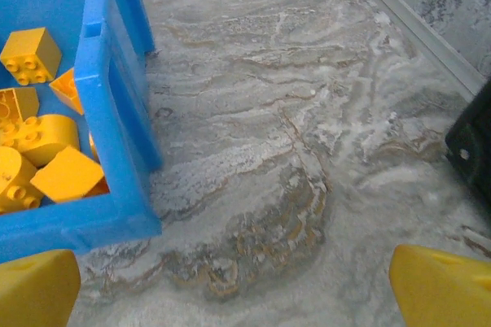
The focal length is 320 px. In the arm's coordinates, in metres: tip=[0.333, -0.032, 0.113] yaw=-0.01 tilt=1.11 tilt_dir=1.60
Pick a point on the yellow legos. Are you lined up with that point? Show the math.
Yellow legos: at (32, 140)
Where the gripper would land if it went straight down: (252, 321)
Gap right in the image ≈ -0.145 m
Gap up in the image ≈ 0.110 m
Image right, in the arm's axes = (cos(yaw), sin(yaw)) = (cos(-0.01), sin(-0.01)) = (1.000, -0.010)
Image up, in the arm's axes = (-sin(yaw), cos(yaw)) = (0.010, 1.000)
Move = gap right × image right + gap up × image up = -0.145 × (1.000, -0.010) + 0.110 × (0.010, 1.000) = (-0.144, 0.111) m
Goal = tip + move = (0.333, -0.032) + (-0.144, 0.111) = (0.189, 0.079) m
Length of the move = √((-0.144)² + 0.111²) = 0.182 m
Lined up (within 0.02 m)? 0.182 ≥ 0.02, so no
